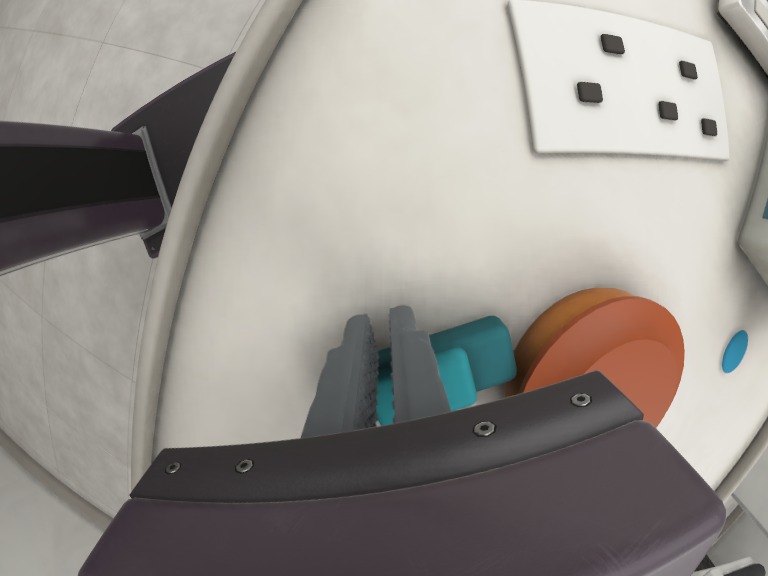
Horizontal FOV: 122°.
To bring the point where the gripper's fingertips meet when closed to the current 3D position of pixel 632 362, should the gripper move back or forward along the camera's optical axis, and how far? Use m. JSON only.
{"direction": "back", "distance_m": 0.023}

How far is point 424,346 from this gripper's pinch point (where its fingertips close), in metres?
0.058

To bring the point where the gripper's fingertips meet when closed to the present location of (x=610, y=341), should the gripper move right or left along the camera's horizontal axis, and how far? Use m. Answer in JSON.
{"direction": "right", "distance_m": 0.119}

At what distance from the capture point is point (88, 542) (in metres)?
1.279

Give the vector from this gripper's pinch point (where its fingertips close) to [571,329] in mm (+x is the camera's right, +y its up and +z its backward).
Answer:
(97, 1, 15)

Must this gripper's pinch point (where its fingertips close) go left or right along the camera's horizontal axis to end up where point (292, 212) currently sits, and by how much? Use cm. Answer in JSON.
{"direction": "left", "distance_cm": 5.0}

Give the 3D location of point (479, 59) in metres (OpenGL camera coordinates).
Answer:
(0.053, 0.126, -0.166)

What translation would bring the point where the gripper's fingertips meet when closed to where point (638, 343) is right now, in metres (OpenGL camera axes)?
(0.136, -0.007, 0.026)

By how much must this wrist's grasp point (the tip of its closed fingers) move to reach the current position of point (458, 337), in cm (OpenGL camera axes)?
(4.0, -0.4, -0.5)

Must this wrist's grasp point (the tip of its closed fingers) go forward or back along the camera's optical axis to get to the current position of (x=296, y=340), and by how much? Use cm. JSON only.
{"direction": "forward", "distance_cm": 2.6}

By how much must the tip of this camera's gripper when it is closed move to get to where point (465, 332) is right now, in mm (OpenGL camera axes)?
(44, -2, -7)

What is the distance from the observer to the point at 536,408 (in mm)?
65

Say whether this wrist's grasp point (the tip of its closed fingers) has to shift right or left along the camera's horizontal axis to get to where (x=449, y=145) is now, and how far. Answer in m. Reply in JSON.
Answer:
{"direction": "right", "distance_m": 0.035}

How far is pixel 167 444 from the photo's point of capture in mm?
237

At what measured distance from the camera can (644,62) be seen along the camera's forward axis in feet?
0.509

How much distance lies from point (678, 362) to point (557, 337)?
0.330 feet

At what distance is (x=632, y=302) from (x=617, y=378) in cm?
4.2

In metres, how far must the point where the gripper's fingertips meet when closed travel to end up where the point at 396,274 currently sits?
0.034

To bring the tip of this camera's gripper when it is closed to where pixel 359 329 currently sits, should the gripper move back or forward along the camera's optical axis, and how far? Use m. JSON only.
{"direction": "back", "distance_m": 0.023}
